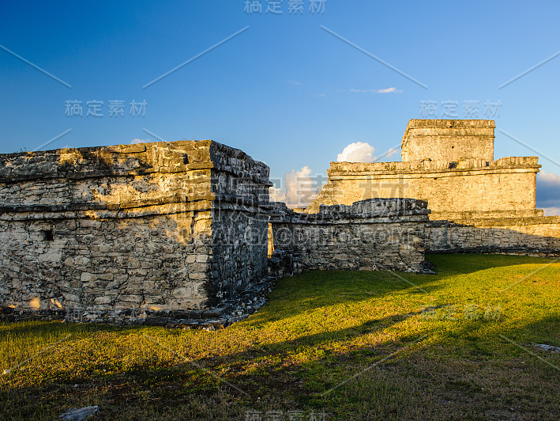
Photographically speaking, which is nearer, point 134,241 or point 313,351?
point 313,351

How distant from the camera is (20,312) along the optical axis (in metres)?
7.28

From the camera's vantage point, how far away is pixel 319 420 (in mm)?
3230

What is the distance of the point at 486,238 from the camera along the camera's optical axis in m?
16.8

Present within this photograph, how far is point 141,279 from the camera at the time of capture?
22.2ft

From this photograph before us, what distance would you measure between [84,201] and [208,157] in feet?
9.42

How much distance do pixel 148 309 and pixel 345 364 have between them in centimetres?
414

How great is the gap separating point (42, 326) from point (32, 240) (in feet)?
6.25

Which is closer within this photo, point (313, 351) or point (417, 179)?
point (313, 351)

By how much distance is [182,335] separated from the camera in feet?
18.9

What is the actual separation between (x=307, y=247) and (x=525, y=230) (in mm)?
11852

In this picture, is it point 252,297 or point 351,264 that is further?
point 351,264

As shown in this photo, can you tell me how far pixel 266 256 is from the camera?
1036 centimetres

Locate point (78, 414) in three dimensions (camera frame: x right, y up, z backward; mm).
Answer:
(-1999, -2020, -3390)

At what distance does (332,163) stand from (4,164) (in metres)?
17.0

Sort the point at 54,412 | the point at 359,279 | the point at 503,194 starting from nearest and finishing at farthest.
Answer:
the point at 54,412 < the point at 359,279 < the point at 503,194

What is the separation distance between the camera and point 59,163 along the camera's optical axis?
7.29 meters

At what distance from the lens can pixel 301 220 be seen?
12505 mm

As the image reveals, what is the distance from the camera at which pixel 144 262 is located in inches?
267

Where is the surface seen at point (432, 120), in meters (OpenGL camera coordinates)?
(10.32, 6.06, -22.73)

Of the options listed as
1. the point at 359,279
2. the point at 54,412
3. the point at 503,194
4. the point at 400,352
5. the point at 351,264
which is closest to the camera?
the point at 54,412

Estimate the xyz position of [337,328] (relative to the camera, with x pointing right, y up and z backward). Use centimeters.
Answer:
(101, -206, -592)

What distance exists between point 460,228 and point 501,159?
19.3 feet
